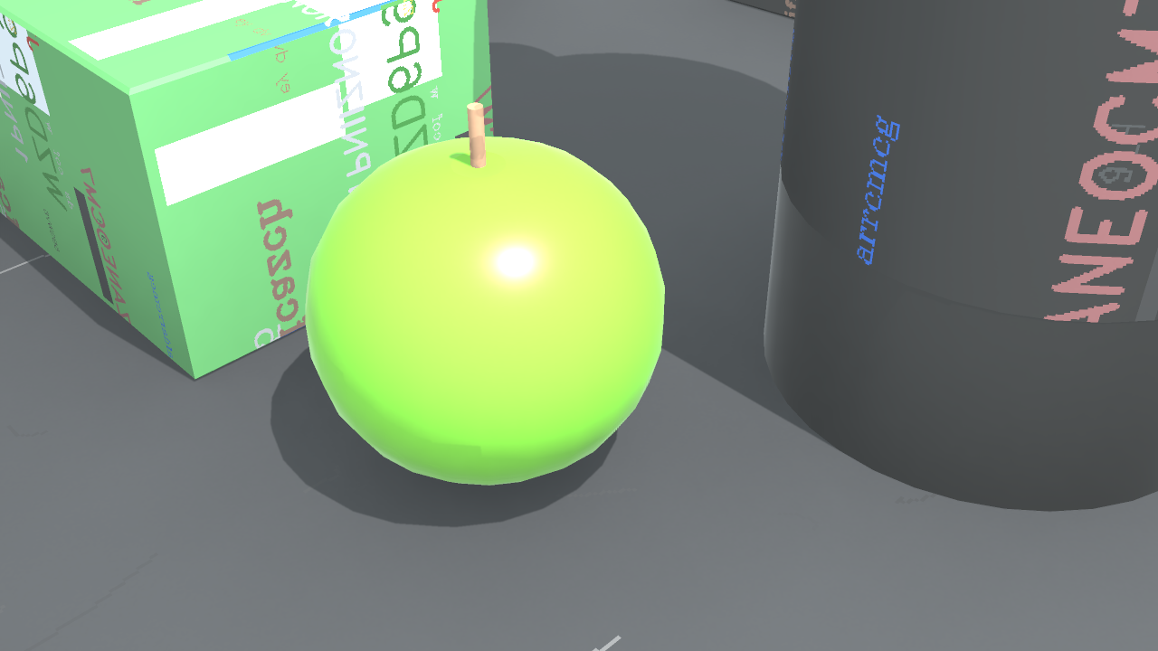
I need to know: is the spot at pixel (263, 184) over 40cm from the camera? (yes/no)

No.

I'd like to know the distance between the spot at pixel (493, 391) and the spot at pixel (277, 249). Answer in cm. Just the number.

7.7

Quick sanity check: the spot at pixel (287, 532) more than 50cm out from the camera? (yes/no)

No.

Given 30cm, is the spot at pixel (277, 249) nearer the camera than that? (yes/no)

Yes.

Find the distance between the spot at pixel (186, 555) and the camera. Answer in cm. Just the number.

21.1

